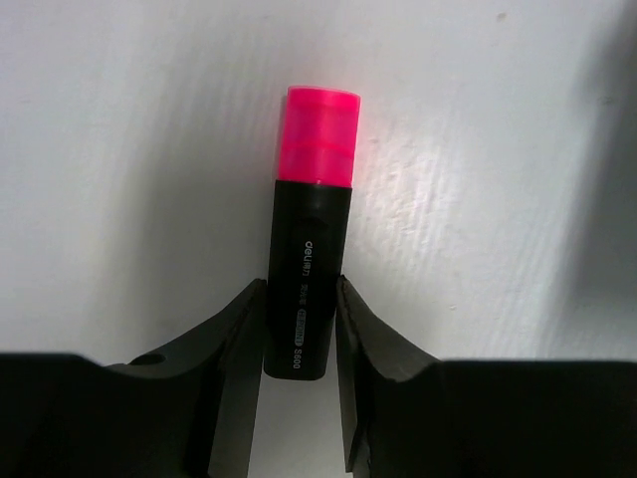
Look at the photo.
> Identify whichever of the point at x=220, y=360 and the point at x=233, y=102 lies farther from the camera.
the point at x=233, y=102
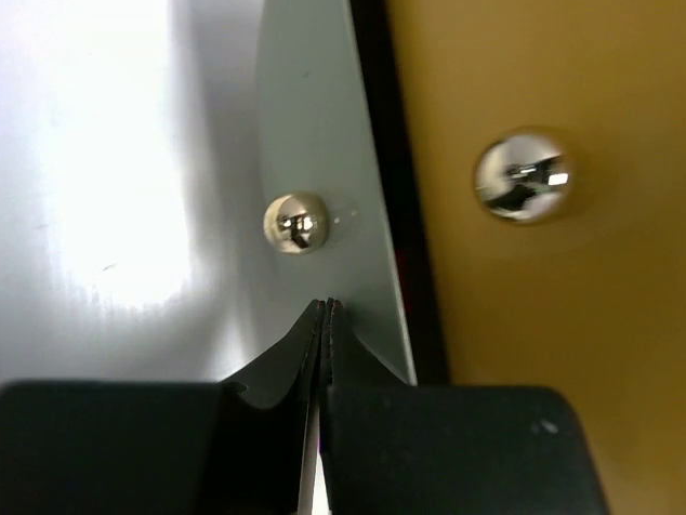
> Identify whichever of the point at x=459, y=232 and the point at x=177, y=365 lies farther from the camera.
the point at x=177, y=365
